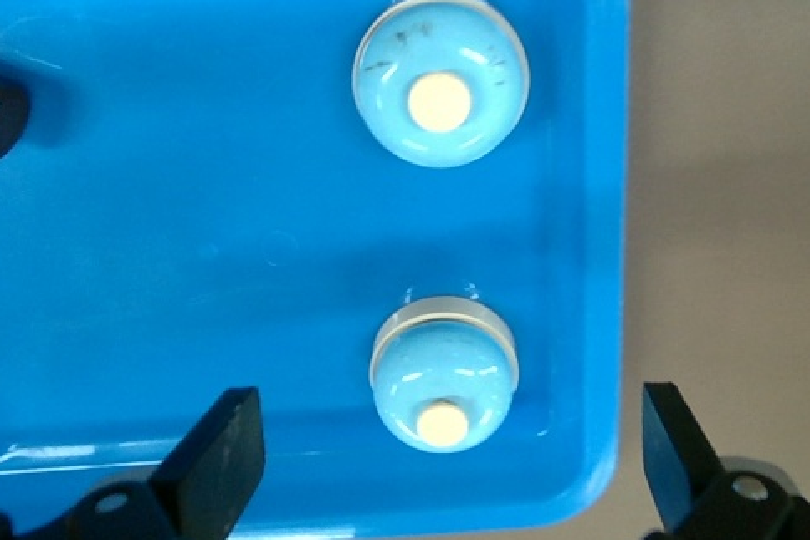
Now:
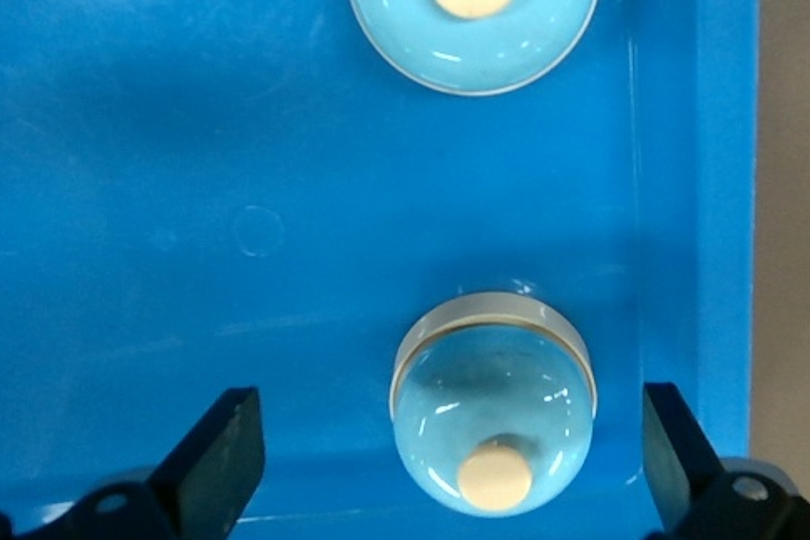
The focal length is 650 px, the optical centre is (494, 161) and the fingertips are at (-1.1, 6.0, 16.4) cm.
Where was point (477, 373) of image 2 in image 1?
[433, 354]
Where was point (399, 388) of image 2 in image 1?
[377, 364]
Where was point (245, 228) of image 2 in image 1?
[269, 245]
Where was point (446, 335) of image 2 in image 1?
[411, 327]
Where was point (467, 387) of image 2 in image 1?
[425, 363]
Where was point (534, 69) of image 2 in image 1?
[478, 154]
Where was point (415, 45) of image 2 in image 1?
[400, 140]
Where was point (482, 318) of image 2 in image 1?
[437, 315]
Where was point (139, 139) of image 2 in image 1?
[194, 181]
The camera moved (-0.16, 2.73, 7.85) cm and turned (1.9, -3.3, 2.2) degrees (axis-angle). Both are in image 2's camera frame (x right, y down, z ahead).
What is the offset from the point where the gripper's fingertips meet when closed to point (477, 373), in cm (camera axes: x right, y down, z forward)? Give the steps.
Match in image 1: (433, 354)
Lens distortion: small
Corrected for the turn = (433, 354) rotated by (-1.9, 3.3, -2.2) degrees = (478, 378)
Disparity in y = 378 - 373 = 5 px, too small to triangulate
Depth by eye ≈ 17.5 cm
Right of the camera = (x - centre x) × depth / focal length = (477 - 494) × 17.5 / 650 = -0.5 cm
Down from the camera = (y - centre y) × depth / focal length = (373 - 161) × 17.5 / 650 = 5.7 cm
From the fingertips = (right, down, depth) - fingertips = (-0.5, 5.7, 17.5) - (-1.1, 6.0, 16.4) = (0.6, -0.3, 1.1) cm
If I closed now, would that point be between the fingertips? maybe
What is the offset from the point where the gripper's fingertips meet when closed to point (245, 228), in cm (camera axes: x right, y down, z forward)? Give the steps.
Match in image 1: (269, 245)
Lens distortion: small
Corrected for the turn = (269, 245) rotated by (-1.9, 3.3, -2.2) degrees = (313, 273)
Disparity in x = 313 - 245 = 68 px
Pixels from centre = 313 - 494 = -181 px
Depth = (focal length × move right - pixels from centre × move ahead) / disparity = (650 × (-0.16) - (-181) × 7.85) / 68 = (-104 - (-1420.85)) / 68 = 1316.85 / 68 = 19.4 cm
Right of the camera = (x - centre x) × depth / focal length = (245 - 494) × 19.4 / 650 = -7.4 cm
Down from the camera = (y - centre y) × depth / focal length = (228 - 161) × 19.4 / 650 = 2.0 cm
From the fingertips = (right, down, depth) - fingertips = (-7.4, 2.0, 19.4) - (-1.1, 6.0, 16.4) = (-6.3, -4.0, 3.0) cm
If I closed now, would that point be between the fingertips? no
